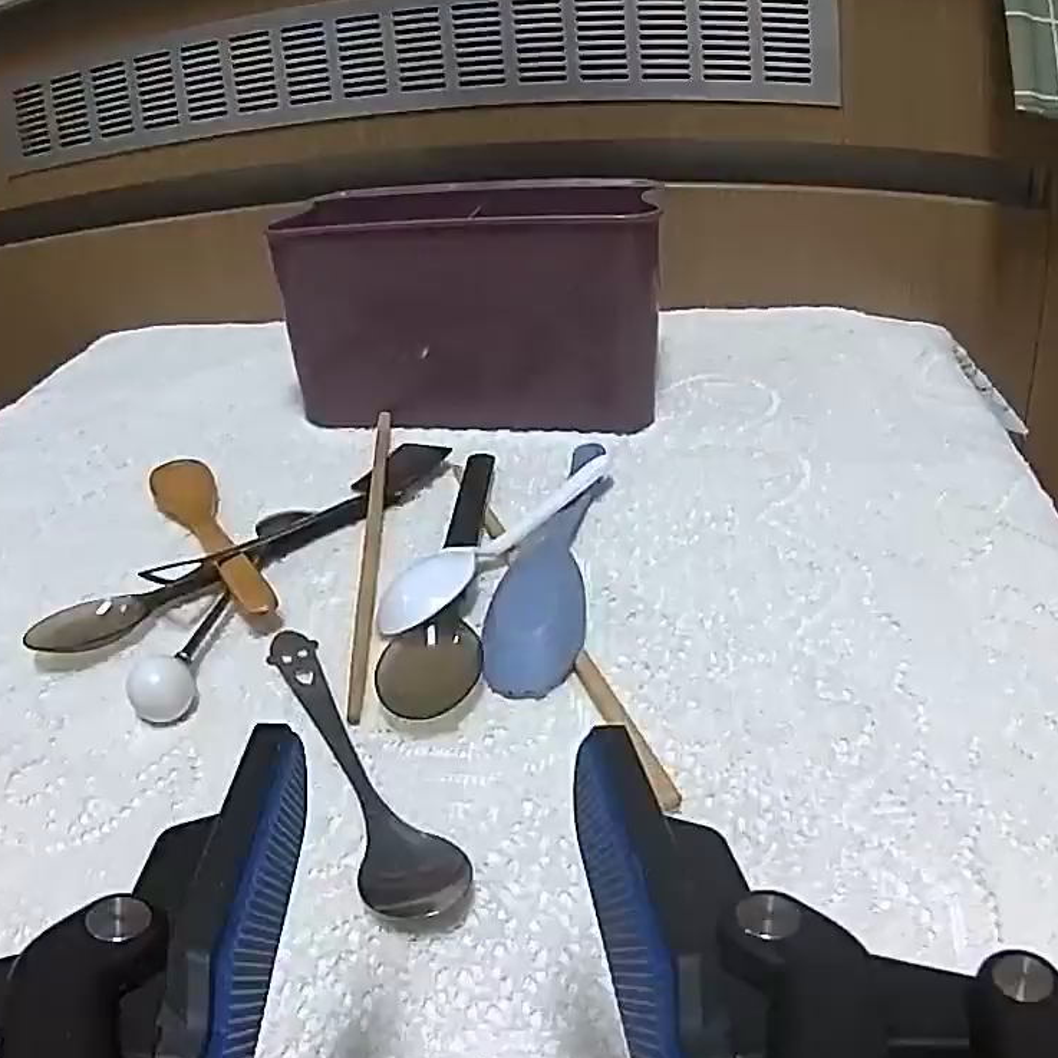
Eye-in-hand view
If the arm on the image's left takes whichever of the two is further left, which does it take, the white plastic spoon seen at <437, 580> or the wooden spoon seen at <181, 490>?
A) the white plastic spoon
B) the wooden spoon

B) the wooden spoon

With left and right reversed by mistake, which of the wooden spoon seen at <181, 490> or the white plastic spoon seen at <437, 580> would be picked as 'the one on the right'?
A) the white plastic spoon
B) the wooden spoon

B) the wooden spoon

